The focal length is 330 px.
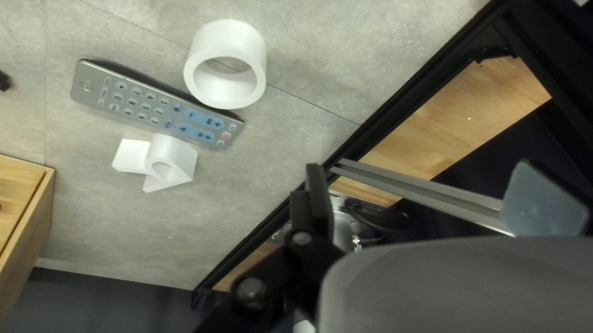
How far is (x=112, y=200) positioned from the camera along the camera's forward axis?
0.478m

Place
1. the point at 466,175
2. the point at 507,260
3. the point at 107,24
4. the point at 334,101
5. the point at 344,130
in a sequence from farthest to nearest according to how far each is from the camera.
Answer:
the point at 466,175 > the point at 344,130 > the point at 334,101 > the point at 107,24 > the point at 507,260

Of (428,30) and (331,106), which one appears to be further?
(331,106)

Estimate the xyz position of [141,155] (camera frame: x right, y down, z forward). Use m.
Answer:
(-0.169, -0.020, 0.370)

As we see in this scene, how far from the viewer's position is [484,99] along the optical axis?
0.347 meters

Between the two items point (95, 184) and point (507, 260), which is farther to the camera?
point (95, 184)

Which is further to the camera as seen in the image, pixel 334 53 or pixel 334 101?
pixel 334 101

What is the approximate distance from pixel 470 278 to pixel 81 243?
659 millimetres

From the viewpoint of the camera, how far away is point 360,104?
1.134 ft

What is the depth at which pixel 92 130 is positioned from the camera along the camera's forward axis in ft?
1.207

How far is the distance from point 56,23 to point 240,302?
0.968 feet

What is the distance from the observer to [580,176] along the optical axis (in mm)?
301

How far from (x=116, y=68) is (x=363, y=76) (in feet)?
0.729

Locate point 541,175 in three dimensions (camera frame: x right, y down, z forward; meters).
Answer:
(0.099, 0.001, 0.133)

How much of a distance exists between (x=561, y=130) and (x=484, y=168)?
8.6cm

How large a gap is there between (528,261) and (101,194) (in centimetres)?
50.4

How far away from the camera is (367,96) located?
0.338 meters

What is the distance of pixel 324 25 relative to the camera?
0.278 m

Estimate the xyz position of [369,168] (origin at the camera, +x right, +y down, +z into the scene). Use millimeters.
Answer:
(76, -4, 340)

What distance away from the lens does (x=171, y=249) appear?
0.610 m

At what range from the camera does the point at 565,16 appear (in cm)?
21.4

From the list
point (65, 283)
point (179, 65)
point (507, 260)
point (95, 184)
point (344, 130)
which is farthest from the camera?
point (65, 283)

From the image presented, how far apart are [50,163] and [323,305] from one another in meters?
0.453
